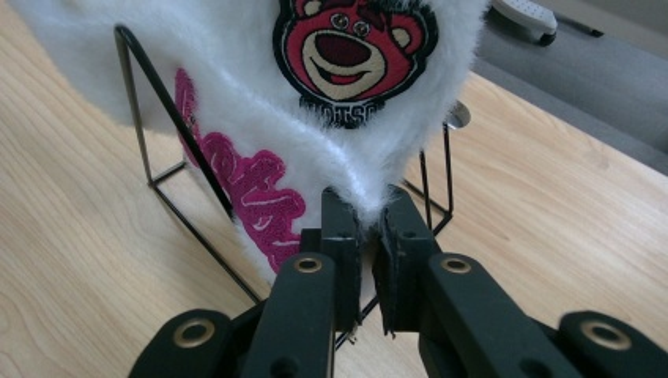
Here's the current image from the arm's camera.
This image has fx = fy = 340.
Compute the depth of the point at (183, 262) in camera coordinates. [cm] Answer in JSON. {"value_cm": 24.3}
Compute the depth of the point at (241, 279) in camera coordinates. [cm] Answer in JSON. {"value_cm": 23.9}
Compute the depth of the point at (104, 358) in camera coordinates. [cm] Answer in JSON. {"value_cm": 20.5}
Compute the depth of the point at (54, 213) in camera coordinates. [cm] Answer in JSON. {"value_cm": 25.4}
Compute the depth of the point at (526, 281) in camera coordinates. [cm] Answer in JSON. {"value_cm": 26.0}
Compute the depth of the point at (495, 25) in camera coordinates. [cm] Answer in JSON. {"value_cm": 158.3}
